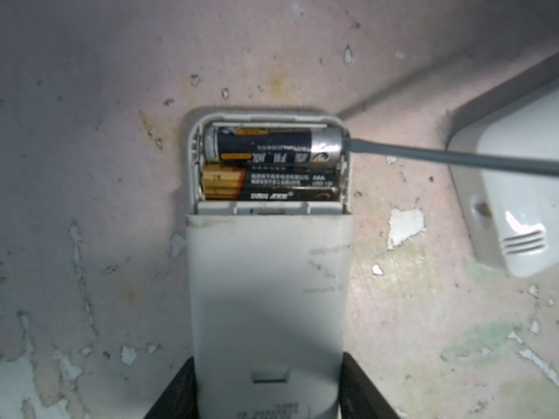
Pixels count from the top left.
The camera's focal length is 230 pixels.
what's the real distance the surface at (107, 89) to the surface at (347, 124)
roughly 83 millimetres
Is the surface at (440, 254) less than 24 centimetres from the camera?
yes
